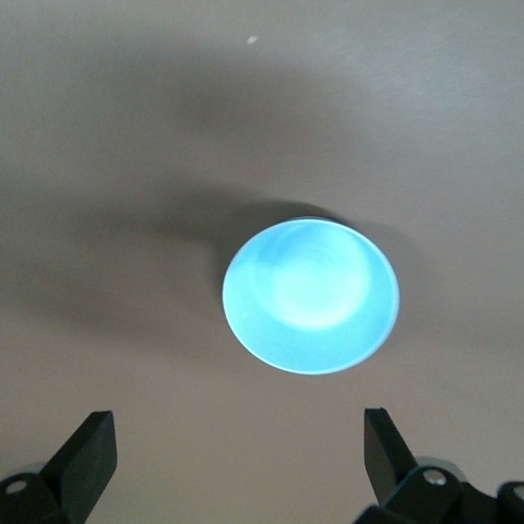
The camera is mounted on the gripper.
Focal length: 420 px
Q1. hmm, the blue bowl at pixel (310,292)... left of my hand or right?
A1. right

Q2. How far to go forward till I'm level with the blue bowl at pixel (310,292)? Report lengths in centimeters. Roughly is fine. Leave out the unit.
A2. 17

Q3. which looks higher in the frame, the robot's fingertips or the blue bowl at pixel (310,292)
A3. the blue bowl at pixel (310,292)

